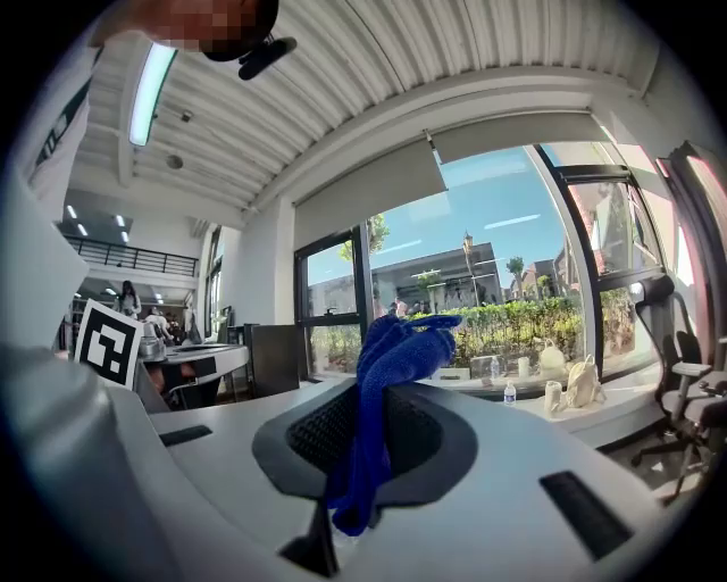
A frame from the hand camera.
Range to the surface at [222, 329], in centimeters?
approximately 241.3cm
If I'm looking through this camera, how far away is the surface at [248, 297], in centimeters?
approximately 209.8cm
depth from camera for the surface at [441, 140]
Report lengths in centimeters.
approximately 112.7cm
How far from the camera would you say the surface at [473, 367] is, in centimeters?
approximately 114.0cm
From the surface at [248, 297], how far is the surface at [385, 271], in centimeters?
approximately 190.4cm
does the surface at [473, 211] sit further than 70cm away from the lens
yes
